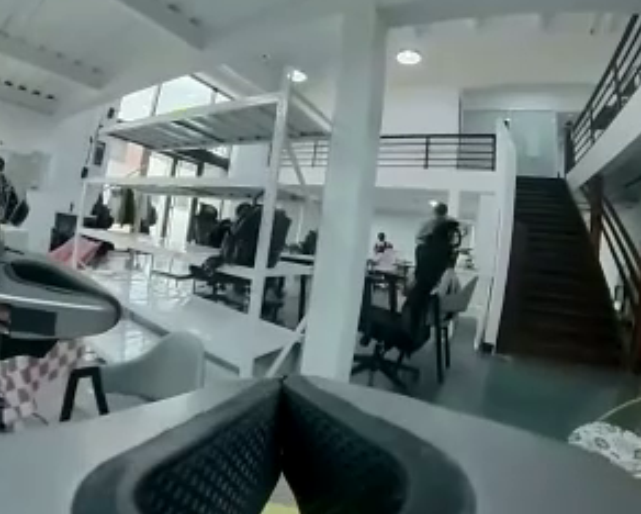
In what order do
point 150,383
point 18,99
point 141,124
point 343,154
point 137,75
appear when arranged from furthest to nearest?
point 18,99
point 137,75
point 141,124
point 343,154
point 150,383

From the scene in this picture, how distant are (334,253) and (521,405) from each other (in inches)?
62.37

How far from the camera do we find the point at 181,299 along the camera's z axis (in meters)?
2.342

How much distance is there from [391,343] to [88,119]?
5764mm

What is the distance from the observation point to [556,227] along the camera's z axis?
464.7cm

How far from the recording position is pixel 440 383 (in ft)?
7.461

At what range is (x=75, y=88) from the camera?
3.684 metres

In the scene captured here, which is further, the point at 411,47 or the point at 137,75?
the point at 411,47

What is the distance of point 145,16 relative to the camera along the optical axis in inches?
75.43

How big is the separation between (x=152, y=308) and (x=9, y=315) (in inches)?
79.70

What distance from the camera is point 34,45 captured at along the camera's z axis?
94.23 inches

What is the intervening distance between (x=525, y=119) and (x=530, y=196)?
256.6cm

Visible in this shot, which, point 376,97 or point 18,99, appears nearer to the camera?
point 376,97

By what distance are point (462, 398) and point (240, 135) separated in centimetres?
231.5

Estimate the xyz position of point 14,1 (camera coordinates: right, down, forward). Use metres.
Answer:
(-2.629, -2.150, 1.636)

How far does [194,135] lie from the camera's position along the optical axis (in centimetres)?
222.8

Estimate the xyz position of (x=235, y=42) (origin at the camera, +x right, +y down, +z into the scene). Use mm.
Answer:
(-658, -1712, 2269)

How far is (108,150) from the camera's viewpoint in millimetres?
5334

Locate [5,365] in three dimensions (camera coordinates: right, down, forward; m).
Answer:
(-1.327, 0.519, 1.055)

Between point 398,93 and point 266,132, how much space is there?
6414mm

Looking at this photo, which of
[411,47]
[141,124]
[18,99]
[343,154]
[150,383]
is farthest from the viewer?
[411,47]

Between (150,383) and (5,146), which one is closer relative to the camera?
(150,383)

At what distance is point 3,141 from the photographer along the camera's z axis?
135.75 inches
